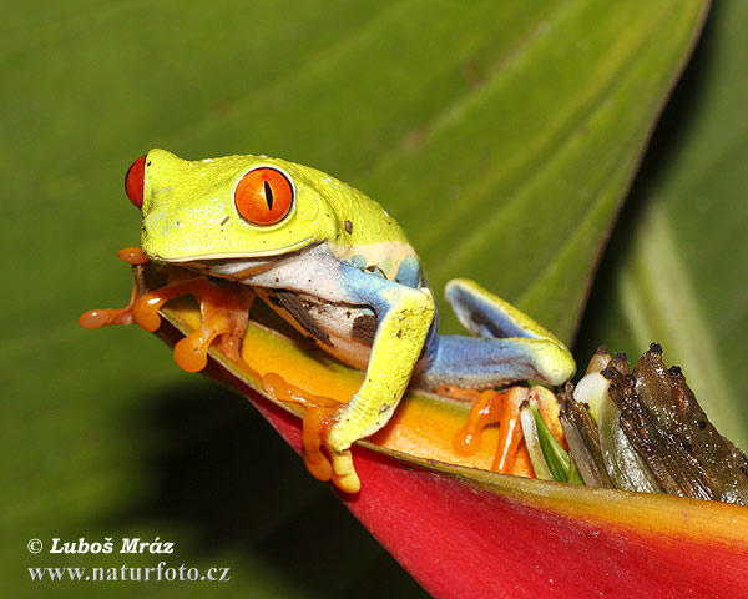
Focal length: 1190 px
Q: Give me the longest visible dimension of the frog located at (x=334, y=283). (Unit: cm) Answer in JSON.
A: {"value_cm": 5.2}
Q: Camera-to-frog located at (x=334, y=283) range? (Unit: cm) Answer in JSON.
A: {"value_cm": 13.4}
